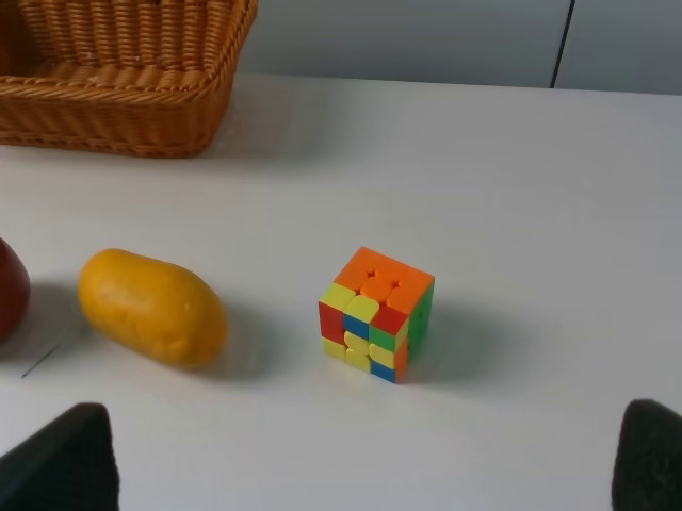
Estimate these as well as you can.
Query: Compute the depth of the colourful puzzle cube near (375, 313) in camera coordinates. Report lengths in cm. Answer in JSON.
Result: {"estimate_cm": 38.3}
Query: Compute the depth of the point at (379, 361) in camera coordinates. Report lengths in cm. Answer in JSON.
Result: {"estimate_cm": 40.6}
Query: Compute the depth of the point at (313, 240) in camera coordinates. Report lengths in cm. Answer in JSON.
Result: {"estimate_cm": 50.8}
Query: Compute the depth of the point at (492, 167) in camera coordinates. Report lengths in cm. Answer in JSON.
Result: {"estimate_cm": 55.6}
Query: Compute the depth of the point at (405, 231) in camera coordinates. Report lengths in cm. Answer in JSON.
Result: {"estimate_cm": 51.1}
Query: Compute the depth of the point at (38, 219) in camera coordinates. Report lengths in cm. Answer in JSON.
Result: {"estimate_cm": 52.8}
